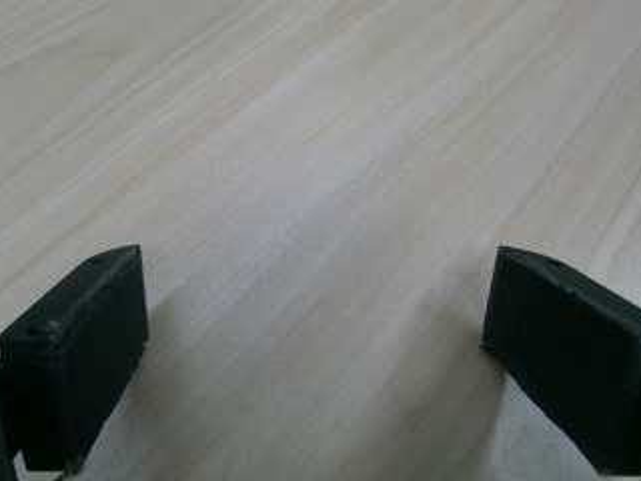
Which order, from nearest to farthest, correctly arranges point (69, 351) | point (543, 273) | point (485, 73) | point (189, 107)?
point (69, 351) → point (543, 273) → point (189, 107) → point (485, 73)

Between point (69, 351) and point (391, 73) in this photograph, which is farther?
point (391, 73)

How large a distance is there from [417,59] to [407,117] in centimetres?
2.9

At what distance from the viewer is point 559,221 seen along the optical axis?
5.25 inches

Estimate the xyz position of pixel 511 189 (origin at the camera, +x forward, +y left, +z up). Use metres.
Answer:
(0.137, -0.057, 0.015)

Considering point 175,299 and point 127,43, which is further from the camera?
point 127,43

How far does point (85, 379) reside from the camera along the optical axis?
0.215 ft

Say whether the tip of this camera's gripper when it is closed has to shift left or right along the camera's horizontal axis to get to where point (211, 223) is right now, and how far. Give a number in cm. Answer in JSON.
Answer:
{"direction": "left", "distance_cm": 3.0}

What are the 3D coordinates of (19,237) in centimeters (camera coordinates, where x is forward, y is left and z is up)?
(11.3, 8.4, 0.1)

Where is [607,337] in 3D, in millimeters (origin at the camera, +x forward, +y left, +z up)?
(69, -43, -15)

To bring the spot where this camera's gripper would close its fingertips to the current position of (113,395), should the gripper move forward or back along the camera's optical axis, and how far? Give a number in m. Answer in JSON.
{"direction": "back", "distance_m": 0.039}

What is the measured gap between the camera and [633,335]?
0.214 feet

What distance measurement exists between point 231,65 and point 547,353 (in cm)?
12.9

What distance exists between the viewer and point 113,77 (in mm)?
143

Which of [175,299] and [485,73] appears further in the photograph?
[485,73]

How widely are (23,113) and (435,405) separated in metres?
0.15

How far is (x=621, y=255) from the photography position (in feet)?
0.43

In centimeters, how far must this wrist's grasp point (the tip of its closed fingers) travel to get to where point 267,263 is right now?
1.4

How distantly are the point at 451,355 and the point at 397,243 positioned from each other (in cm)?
3.3

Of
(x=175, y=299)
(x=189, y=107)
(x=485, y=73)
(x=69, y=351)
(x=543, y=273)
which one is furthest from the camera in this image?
(x=485, y=73)

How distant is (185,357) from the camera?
0.340ft

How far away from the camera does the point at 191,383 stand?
10.1 centimetres

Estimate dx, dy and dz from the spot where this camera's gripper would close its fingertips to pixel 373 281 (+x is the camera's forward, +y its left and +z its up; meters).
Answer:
(0.004, -0.015, -0.003)

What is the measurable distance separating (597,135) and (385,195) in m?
0.08

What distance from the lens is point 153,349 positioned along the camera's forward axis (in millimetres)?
104

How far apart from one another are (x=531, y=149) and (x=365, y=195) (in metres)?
0.06

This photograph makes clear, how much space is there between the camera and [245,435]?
0.10m
